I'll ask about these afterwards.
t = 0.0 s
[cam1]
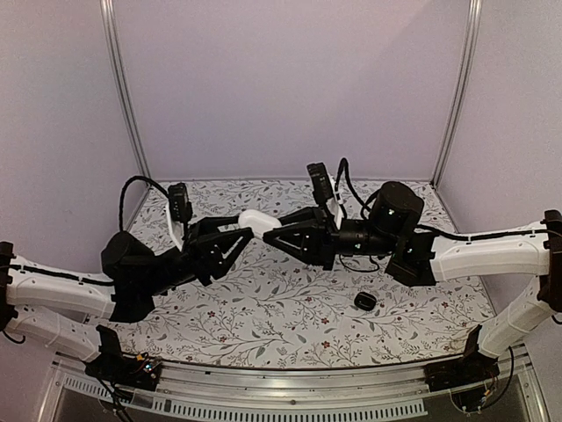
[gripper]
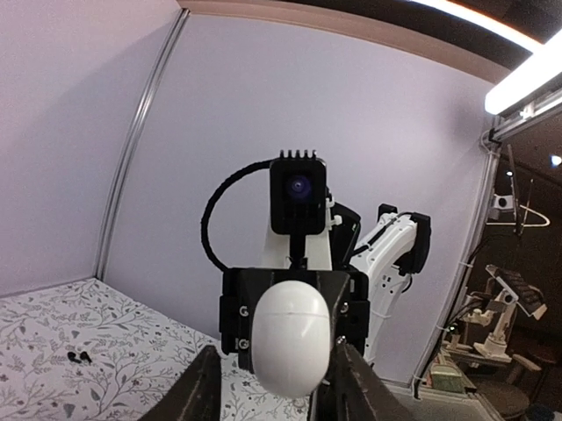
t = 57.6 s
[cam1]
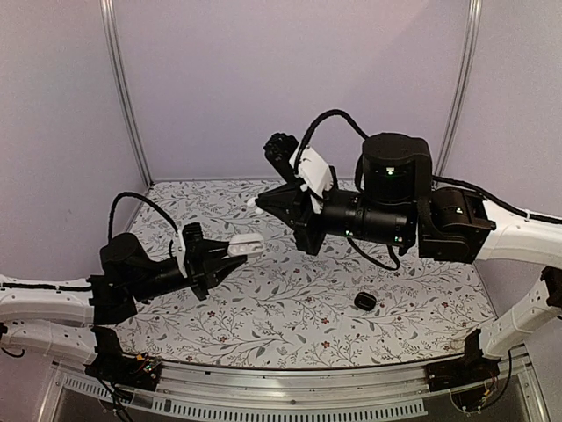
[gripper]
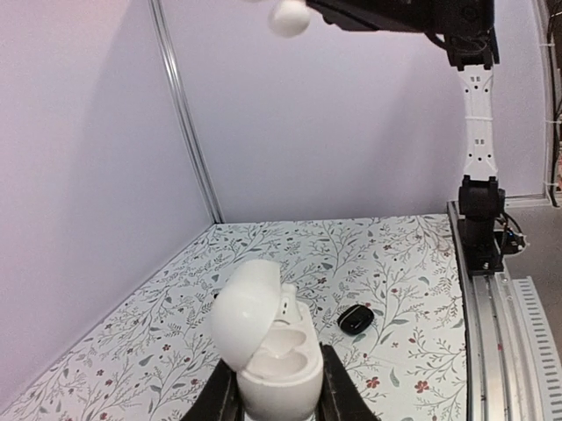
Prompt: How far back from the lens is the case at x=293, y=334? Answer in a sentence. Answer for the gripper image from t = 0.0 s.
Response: As far as I can tell, the case at x=293, y=334 is 8.1 centimetres from the camera.

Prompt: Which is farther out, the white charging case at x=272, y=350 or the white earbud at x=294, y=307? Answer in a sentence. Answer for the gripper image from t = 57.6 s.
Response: Out of the white charging case at x=272, y=350 and the white earbud at x=294, y=307, the one further from the camera is the white earbud.

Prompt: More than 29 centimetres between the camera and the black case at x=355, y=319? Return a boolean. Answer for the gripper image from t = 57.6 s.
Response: true

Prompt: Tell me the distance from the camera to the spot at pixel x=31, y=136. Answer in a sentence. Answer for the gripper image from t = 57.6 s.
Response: The spot at pixel x=31, y=136 is at a depth of 47.5 centimetres.

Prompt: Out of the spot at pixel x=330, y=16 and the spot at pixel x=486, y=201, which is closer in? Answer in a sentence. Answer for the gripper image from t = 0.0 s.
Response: From the camera's viewpoint, the closer of the spot at pixel x=330, y=16 and the spot at pixel x=486, y=201 is the spot at pixel x=486, y=201.

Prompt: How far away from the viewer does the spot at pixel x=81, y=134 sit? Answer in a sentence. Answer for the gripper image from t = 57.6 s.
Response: The range from the camera to the spot at pixel x=81, y=134 is 59.0 centimetres.

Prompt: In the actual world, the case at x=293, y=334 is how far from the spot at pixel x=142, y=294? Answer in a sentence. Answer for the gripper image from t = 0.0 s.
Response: From the case at x=293, y=334 to the spot at pixel x=142, y=294 it is 89.4 centimetres.

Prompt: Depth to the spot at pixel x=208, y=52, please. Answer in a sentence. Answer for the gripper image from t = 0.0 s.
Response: Measured from the camera, the spot at pixel x=208, y=52 is 83.3 centimetres away.

